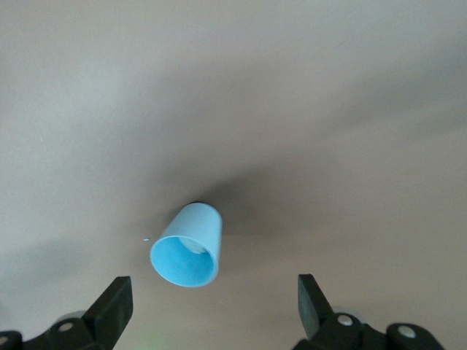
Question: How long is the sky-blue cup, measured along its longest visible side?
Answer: 3.9 inches

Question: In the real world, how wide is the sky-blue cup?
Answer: 2.8 inches

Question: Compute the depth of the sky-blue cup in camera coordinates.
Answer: 14.1 inches

